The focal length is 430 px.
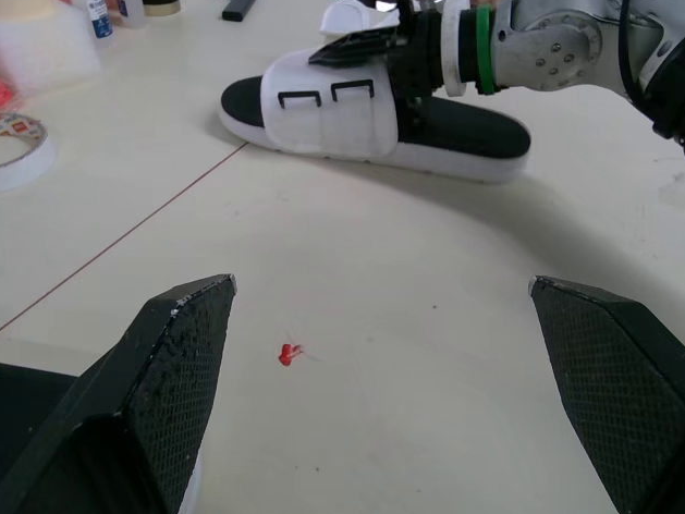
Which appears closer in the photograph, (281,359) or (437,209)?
(281,359)

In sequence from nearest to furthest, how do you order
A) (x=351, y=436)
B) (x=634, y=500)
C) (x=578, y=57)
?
(x=634, y=500) → (x=351, y=436) → (x=578, y=57)

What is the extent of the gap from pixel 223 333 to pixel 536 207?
0.285m

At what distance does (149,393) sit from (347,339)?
0.165 metres

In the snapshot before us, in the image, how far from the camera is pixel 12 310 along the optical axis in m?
0.218

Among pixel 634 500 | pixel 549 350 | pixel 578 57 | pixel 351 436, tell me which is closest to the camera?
pixel 634 500

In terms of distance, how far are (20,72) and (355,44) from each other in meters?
0.292

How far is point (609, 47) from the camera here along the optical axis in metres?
0.253

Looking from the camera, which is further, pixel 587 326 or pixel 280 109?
pixel 280 109

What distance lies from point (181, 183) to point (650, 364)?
11.63 inches

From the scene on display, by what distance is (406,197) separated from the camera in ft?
1.021

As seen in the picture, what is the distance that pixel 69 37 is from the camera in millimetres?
365

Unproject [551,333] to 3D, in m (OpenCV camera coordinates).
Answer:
(0.045, 0.017, 0.092)

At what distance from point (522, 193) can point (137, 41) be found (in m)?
0.435

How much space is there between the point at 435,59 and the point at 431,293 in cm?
16.5

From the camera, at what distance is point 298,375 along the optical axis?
205mm

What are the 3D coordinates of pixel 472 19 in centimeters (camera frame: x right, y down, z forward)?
(8.5, -15.7, 28.0)

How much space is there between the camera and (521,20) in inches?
10.62

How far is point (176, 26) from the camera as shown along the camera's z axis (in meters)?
0.516

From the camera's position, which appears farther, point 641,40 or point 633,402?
point 641,40

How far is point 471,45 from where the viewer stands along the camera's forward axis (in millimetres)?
284

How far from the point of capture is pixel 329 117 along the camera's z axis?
1.069 feet

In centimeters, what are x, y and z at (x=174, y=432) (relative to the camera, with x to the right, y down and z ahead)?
(-2.7, 2.8, 6.8)
